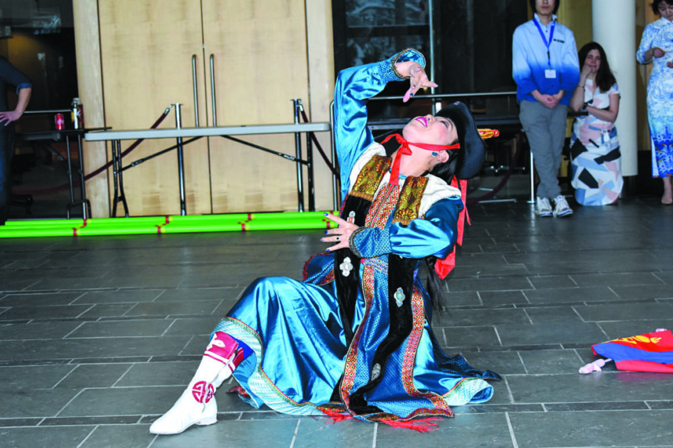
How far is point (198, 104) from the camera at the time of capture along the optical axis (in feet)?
24.8

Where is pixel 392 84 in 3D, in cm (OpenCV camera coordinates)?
(63, -157, 891)

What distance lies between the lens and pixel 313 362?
99.0 inches

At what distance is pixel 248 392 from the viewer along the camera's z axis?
2563 millimetres

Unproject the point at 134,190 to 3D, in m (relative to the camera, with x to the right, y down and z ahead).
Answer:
(-1.96, -0.33, 7.68)

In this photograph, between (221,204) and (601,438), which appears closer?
(601,438)

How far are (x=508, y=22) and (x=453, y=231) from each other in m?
7.31

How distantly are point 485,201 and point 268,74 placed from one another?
240 centimetres

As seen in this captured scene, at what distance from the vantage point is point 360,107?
2.73 meters

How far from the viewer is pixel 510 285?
13.8ft

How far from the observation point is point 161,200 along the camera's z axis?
303 inches

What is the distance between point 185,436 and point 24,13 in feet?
22.2

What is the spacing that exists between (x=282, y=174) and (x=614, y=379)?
5219 millimetres

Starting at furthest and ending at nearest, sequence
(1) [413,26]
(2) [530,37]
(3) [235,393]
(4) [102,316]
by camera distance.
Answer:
1. (1) [413,26]
2. (2) [530,37]
3. (4) [102,316]
4. (3) [235,393]

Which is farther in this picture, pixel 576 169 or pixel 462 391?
pixel 576 169

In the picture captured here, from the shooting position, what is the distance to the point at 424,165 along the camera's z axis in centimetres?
255

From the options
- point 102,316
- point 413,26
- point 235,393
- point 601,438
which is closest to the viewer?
point 601,438

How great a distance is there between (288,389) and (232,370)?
0.19 metres

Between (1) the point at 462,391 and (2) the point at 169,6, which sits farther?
(2) the point at 169,6

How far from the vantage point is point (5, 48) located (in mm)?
8001

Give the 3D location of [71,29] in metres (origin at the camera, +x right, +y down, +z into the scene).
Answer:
(-2.62, -1.92, 7.82)

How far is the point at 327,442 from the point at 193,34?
5.91 metres

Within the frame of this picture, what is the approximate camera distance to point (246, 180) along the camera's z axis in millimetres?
7651
